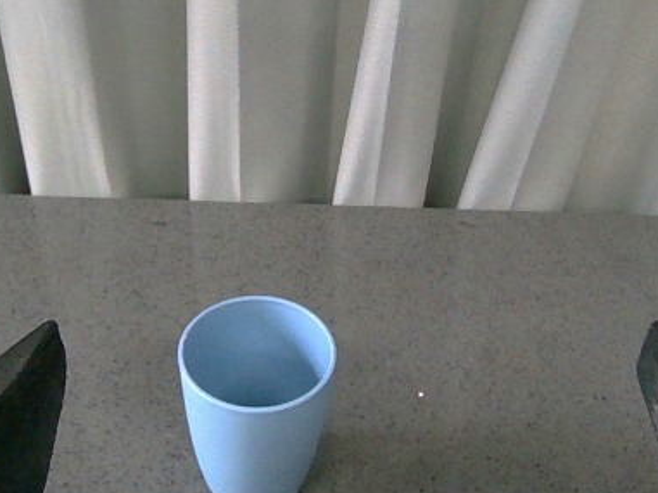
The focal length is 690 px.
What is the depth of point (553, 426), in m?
0.439
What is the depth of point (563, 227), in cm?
63.4
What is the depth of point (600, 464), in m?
0.415
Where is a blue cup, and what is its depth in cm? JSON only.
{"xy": [256, 355], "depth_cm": 39.1}
